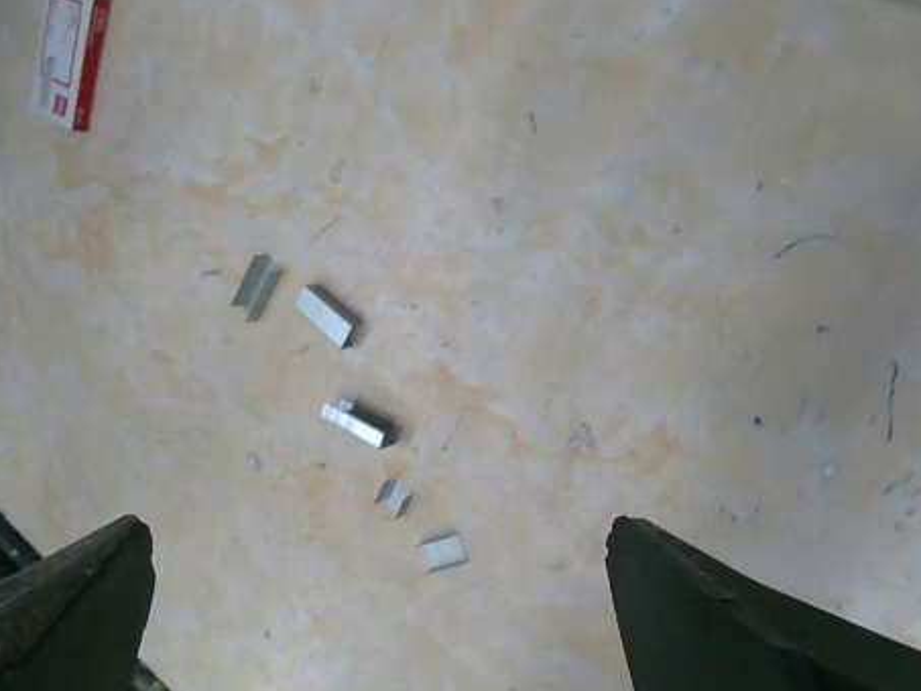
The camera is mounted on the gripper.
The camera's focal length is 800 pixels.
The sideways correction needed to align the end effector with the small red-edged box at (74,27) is 165 millimetres to the left.
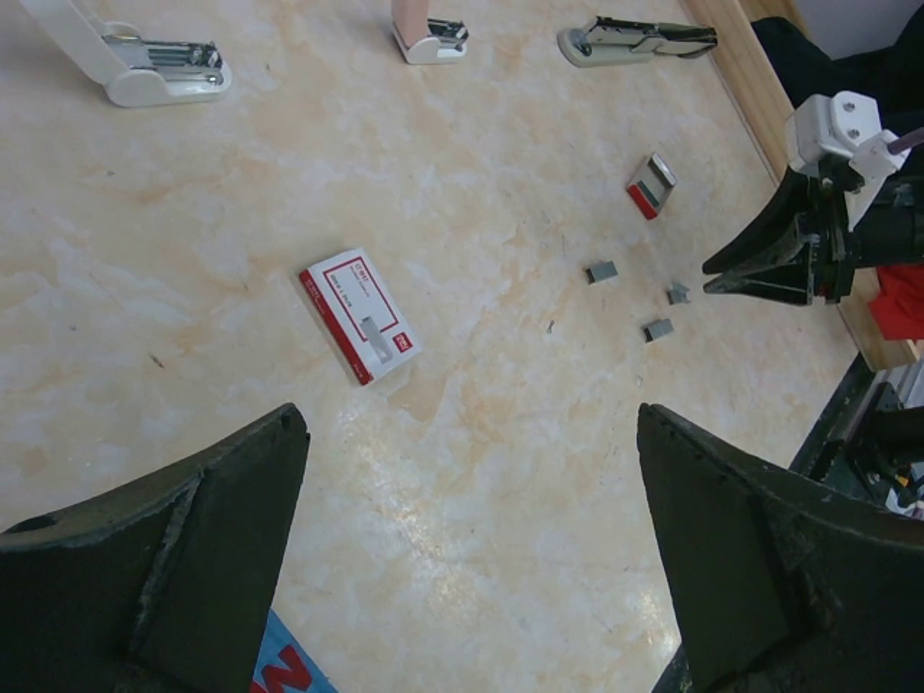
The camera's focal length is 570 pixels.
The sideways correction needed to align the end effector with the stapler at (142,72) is 154 millimetres to the left.
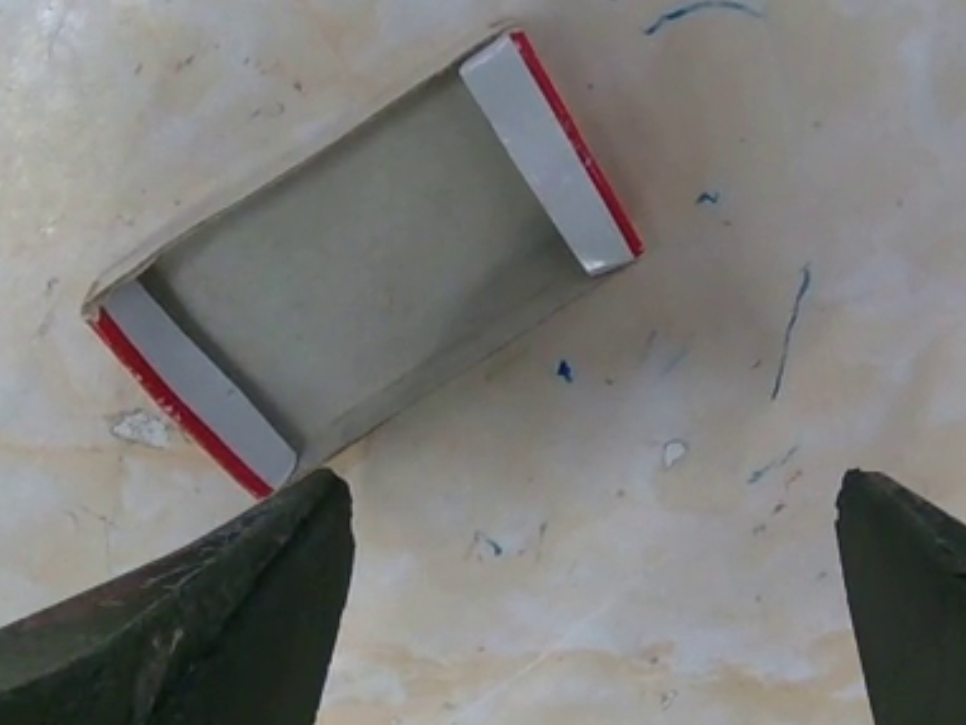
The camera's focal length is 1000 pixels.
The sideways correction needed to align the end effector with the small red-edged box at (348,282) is 37 millimetres to the left.
